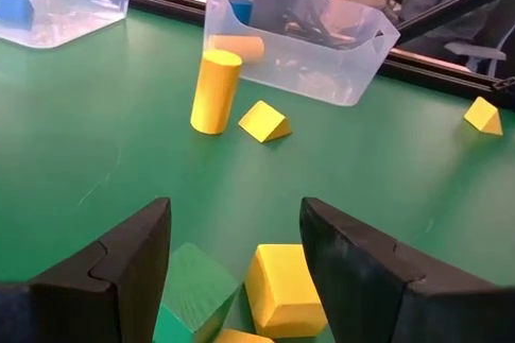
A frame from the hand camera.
Question: Which side would I find the green block at pixel (201,295) on relative to my fingers, left or right?
Answer: Left.

Question: From the camera, how far is the green block at pixel (201,295)?
Answer: It's about 13.1 centimetres away.

Question: To have my jaws aim straight at the green block at pixel (201,295), which way in my camera view: up or down?
Answer: Go down to aim at the green block at pixel (201,295).

